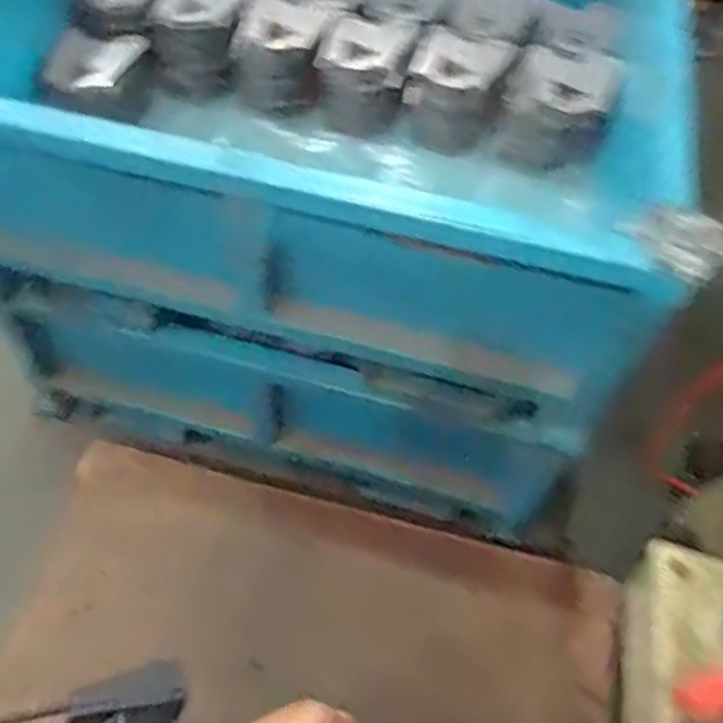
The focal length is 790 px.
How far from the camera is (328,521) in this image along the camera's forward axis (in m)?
1.35

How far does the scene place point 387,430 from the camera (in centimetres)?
143.4

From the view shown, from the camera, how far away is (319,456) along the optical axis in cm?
146.3

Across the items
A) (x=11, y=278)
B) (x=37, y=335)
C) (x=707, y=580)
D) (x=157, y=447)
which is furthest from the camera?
(x=157, y=447)

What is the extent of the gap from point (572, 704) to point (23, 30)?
128.5 centimetres

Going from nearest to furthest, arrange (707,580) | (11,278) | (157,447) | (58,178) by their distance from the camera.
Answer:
1. (707,580)
2. (58,178)
3. (11,278)
4. (157,447)

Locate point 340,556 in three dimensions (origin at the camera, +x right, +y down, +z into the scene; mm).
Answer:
(-38, 291, 1326)

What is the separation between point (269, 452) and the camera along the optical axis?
146.8 centimetres

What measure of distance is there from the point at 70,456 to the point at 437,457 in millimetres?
695

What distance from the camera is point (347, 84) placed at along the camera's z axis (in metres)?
1.15

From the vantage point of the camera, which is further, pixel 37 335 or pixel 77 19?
pixel 37 335

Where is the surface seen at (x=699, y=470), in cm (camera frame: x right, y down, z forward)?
(57.0, 16.8, 145.5)

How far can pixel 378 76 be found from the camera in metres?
1.14

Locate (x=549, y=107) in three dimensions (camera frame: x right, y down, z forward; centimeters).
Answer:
(27.8, -38.0, 114.2)

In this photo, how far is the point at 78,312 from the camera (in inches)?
48.78

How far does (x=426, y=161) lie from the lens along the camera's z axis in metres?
1.24

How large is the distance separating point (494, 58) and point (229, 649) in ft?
3.17

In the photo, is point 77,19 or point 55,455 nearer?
point 77,19

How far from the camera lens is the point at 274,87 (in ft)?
3.79

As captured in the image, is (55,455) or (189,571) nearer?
(189,571)

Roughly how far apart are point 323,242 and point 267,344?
0.701ft

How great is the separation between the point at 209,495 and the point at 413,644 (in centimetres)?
39.5

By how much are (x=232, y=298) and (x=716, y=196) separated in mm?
1642
